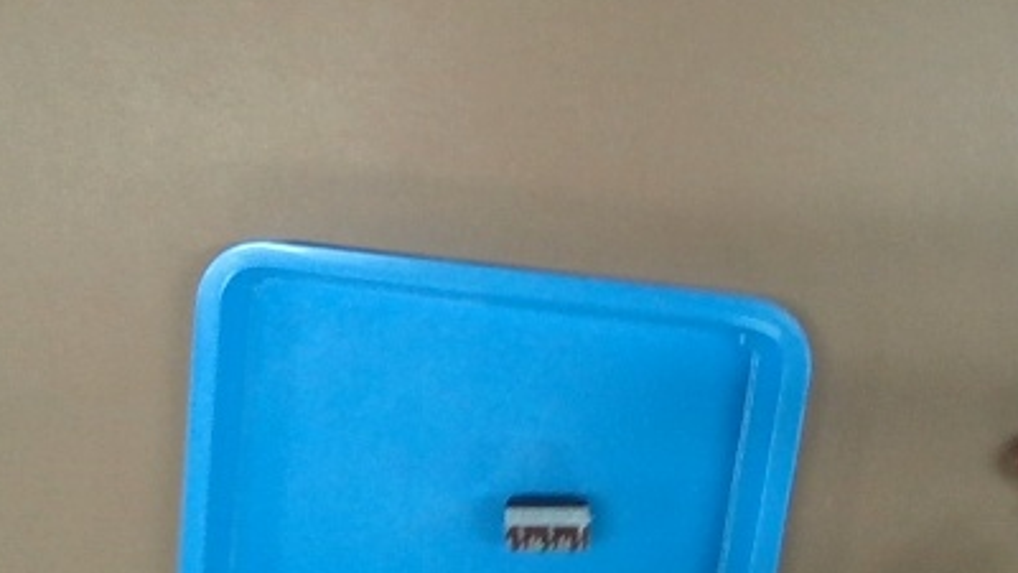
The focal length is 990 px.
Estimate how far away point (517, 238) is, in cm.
55.3
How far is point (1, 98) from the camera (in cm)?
55.8
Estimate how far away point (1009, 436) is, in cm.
55.3
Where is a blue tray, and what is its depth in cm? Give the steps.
Pixel: (383, 396)
Edge pixels: (186, 462), (782, 533)
Span in pixels = √((782 - 186)² + (533 - 462)²) = 600 px
Actual span ≈ 33.2 cm
Depth = focal length · actual span / span in pixels = 990 · 33.2 / 600 = 54.8 cm
